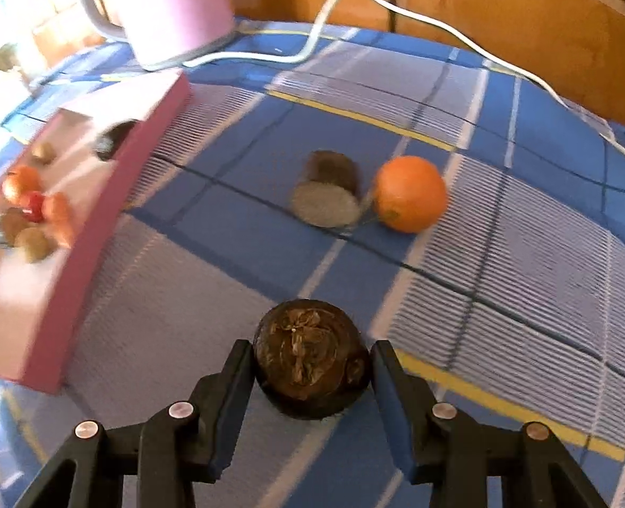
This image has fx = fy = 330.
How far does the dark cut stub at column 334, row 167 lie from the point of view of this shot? 16.3cm
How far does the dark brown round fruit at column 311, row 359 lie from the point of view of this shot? 10.3cm
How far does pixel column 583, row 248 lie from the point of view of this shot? 16.2cm
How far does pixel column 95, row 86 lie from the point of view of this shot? 37.9cm
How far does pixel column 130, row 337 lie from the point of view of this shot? 14.6cm
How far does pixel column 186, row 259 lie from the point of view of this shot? 17.3cm
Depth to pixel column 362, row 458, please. 11.3cm
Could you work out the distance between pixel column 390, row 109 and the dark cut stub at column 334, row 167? 12.0cm
